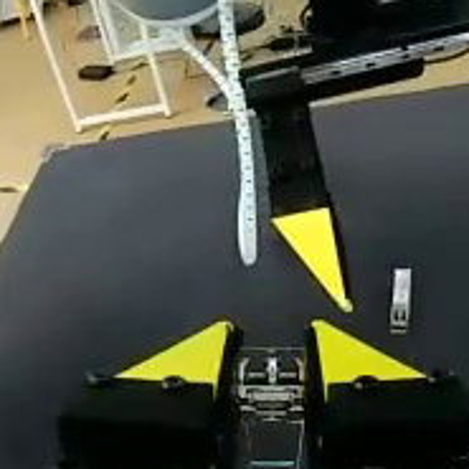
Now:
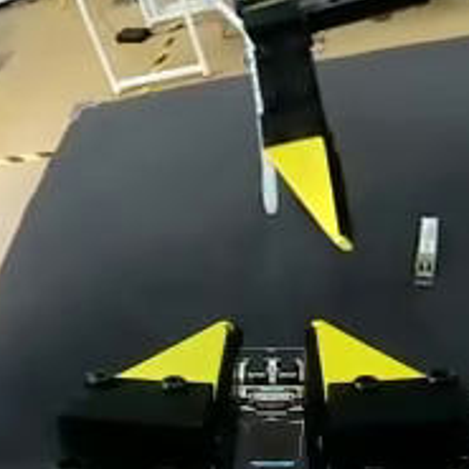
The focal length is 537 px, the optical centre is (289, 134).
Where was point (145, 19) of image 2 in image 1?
[108, 56]
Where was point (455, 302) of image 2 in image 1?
[429, 350]
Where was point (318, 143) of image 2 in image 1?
[324, 214]
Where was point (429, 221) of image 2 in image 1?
[402, 272]
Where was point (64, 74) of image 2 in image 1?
[26, 109]
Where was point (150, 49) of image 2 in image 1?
[112, 87]
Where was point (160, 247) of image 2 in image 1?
[137, 294]
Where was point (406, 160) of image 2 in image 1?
[379, 212]
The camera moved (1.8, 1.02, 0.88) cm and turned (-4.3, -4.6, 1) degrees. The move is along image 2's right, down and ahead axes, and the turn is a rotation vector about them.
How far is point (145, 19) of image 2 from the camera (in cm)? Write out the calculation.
Match in image 1: (108, 56)
Lens distortion: too large to triangulate
Depth ≈ 296.8 cm
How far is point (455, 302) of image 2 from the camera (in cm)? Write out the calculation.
Match in image 1: (429, 350)
Lens distortion: too large to triangulate
Depth ≈ 36.1 cm
